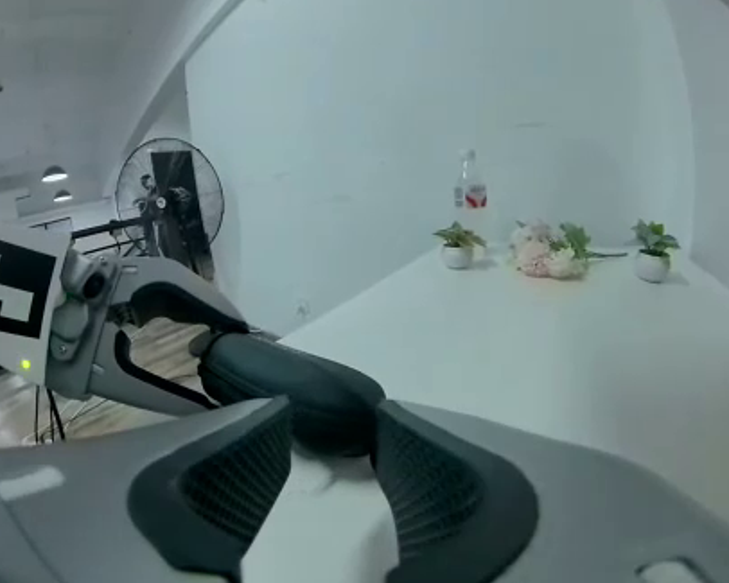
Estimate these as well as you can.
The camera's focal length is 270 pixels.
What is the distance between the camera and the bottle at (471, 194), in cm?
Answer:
51.3 cm.
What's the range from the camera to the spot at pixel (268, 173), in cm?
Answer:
120.2 cm.
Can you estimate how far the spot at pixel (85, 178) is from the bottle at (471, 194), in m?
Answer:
5.190 m.
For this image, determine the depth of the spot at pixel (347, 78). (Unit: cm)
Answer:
80.4 cm.
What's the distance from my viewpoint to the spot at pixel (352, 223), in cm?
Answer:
103.3 cm.
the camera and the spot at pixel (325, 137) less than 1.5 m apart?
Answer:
Yes.
